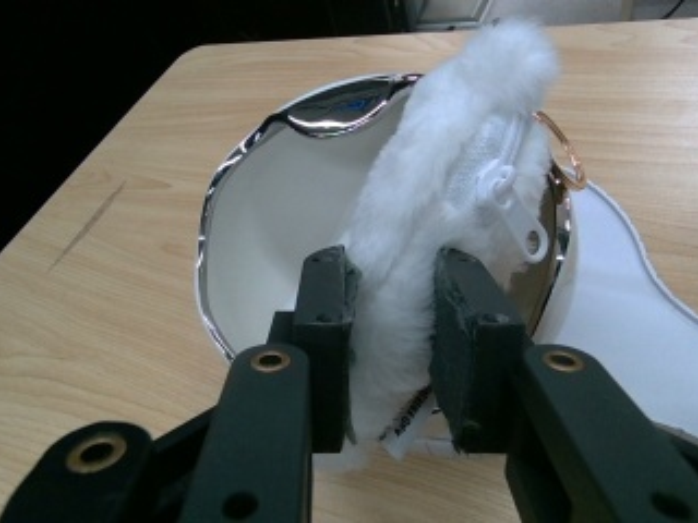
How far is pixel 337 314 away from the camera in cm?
7.3

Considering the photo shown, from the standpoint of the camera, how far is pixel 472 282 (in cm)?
7.8

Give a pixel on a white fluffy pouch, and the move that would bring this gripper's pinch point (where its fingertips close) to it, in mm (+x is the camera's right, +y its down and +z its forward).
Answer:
[456, 142], offset (15, -33, -6)

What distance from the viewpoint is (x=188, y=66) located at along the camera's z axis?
0.49 meters

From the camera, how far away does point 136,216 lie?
35.9 centimetres

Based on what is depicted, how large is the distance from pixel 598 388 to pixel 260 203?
0.16 m

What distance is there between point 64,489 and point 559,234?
12.5 cm

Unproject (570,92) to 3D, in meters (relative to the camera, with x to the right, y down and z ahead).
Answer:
(0.142, -0.108, 0.301)

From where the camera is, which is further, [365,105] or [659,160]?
[659,160]

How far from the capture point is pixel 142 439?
5.9 cm

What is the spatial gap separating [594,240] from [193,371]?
0.707 ft

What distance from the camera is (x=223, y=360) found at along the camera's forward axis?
0.844ft

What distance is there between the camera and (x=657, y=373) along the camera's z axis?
0.586 ft

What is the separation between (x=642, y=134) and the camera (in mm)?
265

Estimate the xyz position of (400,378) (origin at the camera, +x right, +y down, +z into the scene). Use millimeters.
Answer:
(9, 20, 80)

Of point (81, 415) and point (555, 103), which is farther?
point (555, 103)

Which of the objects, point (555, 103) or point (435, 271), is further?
point (555, 103)

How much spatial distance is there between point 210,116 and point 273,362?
0.39m
